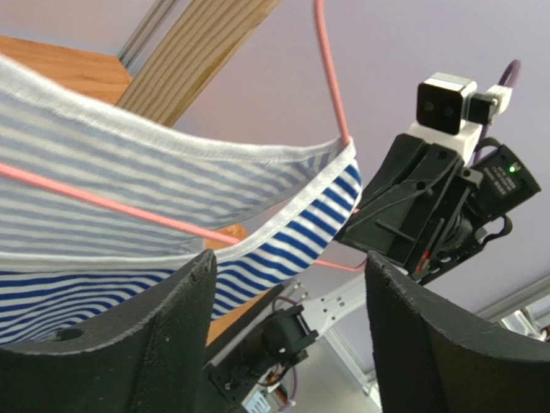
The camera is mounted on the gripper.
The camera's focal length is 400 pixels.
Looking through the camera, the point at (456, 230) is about 36.9 cm away.
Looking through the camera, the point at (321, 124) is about 88.7 cm away.
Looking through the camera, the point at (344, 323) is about 95.2 cm away.
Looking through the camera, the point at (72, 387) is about 5.4 cm away.
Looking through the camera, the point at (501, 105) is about 30.4 cm away.
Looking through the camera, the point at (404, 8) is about 76.7 cm away.
